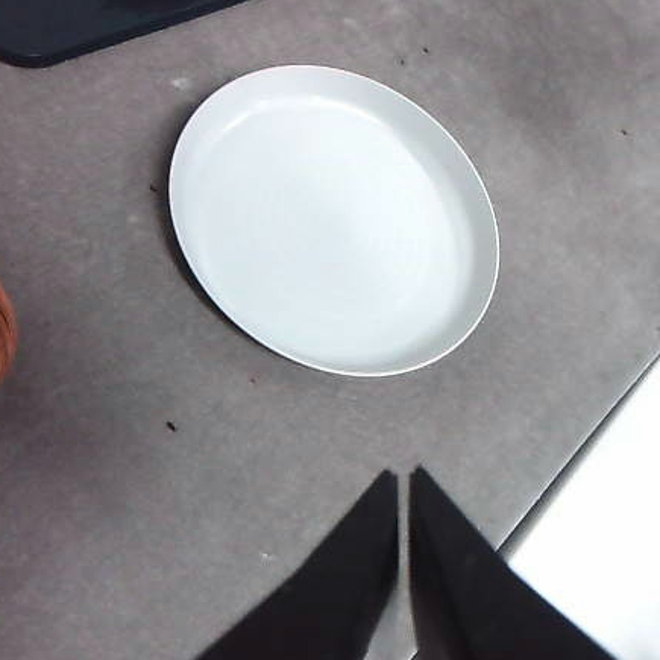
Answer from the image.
I'm curious how wide the plate is. Answer in inches. Return JSON.
=> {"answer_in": 7.4}
